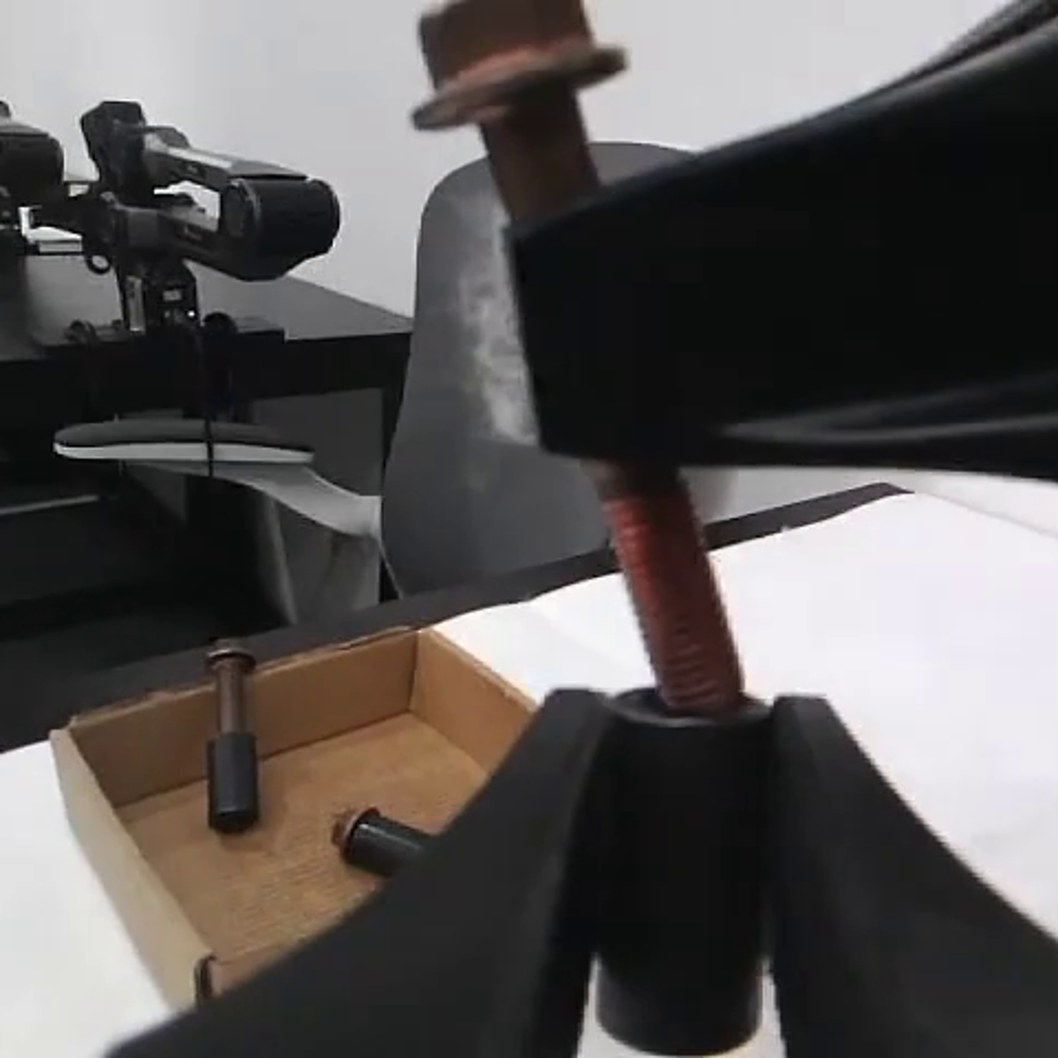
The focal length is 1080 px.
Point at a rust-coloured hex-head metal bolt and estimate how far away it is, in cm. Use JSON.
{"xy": [234, 792], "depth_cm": 40.8}
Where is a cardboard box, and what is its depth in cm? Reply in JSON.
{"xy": [391, 721], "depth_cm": 49.5}
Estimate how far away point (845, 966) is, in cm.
7.4
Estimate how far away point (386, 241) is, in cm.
146.7
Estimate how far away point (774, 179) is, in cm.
9.4
